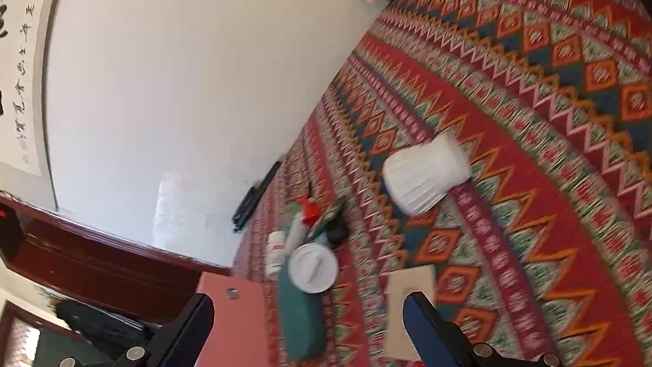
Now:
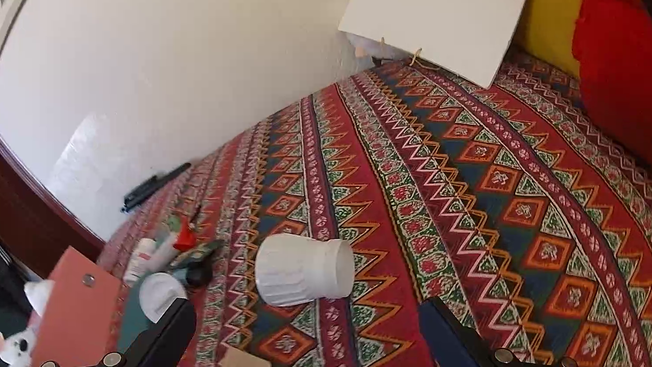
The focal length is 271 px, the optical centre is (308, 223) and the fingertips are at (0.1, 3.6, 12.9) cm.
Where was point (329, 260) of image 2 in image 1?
[442, 152]
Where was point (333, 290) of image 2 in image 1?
[457, 176]
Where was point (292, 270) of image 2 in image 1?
[419, 172]
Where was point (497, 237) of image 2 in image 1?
[558, 78]
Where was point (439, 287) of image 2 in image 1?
[534, 137]
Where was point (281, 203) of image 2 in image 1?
[380, 140]
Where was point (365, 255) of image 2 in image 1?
[468, 142]
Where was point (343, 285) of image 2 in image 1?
[462, 169]
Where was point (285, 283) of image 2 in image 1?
[417, 185]
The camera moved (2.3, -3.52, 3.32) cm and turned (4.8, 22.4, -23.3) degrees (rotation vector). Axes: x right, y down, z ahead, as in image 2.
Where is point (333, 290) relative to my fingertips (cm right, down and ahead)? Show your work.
Match in image 1: (457, 176)
Lens distortion: large, but it mostly cancels out here
Without the rotation = (457, 176) rotated by (-4.8, -22.4, 23.3) degrees = (342, 238)
Disparity in y = 238 - 290 = -52 px
Pixels from centre = 238 - 223 = 15 px
Depth = (focal length * move down - pixels from centre * move ahead) / disparity = (271 * (-3.52) - 15 * 3.32) / (-52) = (-953.92 - 49.8) / (-52) = -1003.72 / (-52) = 19.3 cm
Right of the camera = (x - centre x) * depth / focal length = (333 - 308) * 19.3 / 271 = 1.8 cm
Down from the camera = (y - centre y) * depth / focal length = (290 - 223) * 19.3 / 271 = 4.8 cm
From the fingertips = (right, down, depth) - fingertips = (1.8, 4.8, 19.3) - (0.1, 3.6, 12.9) = (1.7, 1.2, 6.4) cm
Would the fingertips close on that exact spot? no
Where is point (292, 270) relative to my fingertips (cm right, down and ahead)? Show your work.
Match in image 1: (419, 172)
Lens distortion: small
Without the rotation = (419, 172) rotated by (-4.8, -22.4, 23.3) degrees = (315, 221)
Disparity in y = 221 - 270 = -49 px
Pixels from centre = 221 - 223 = -2 px
Depth = (focal length * move down - pixels from centre * move ahead) / disparity = (271 * (-3.52) - (-2) * 3.32) / (-49) = (-953.92 - (-6.64)) / (-49) = -947.28 / (-49) = 19.3 cm
Right of the camera = (x - centre x) * depth / focal length = (292 - 308) * 19.3 / 271 = -1.1 cm
Down from the camera = (y - centre y) * depth / focal length = (270 - 223) * 19.3 / 271 = 3.3 cm
From the fingertips = (right, down, depth) - fingertips = (-1.1, 3.3, 19.3) - (0.1, 3.6, 12.9) = (-1.2, -0.3, 6.4) cm
Would the fingertips close on that exact spot? no
